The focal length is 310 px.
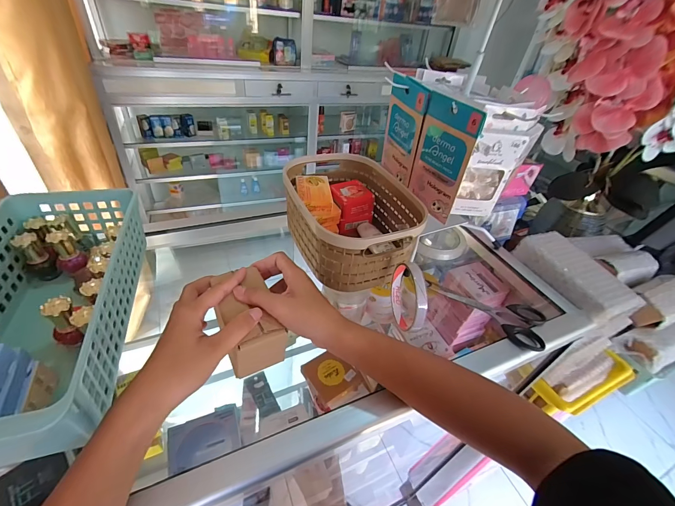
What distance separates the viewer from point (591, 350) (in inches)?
19.87

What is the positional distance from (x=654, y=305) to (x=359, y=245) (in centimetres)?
54.9

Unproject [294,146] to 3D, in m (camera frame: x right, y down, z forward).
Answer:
(-0.245, -0.608, 1.801)

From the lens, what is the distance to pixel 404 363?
0.295m

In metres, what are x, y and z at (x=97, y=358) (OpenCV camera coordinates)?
(-0.205, 0.090, 0.269)

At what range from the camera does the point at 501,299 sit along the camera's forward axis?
20.68 inches

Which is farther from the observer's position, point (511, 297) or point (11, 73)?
point (11, 73)

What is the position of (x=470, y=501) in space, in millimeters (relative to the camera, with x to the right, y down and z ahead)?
(445, 832, 1054)

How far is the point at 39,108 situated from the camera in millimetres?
814

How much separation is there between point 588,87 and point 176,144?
5.410ft

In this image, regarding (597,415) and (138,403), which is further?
(597,415)

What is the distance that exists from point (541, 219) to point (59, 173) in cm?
136.2

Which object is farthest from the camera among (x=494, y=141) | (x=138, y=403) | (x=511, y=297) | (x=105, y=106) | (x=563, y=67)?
(x=105, y=106)

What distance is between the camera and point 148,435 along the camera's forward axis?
0.771ft

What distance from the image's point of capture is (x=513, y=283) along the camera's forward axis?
50.5 centimetres

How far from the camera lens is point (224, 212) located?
6.092 ft

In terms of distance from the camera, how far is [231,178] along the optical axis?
177.8 centimetres

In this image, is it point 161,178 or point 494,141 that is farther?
point 161,178

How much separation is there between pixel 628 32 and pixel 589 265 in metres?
0.401

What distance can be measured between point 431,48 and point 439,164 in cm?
219.7

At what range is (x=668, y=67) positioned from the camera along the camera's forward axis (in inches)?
20.95

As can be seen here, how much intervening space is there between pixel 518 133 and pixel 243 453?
760mm

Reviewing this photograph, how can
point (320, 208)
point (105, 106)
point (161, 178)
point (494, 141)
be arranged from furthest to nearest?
point (161, 178) → point (105, 106) → point (320, 208) → point (494, 141)
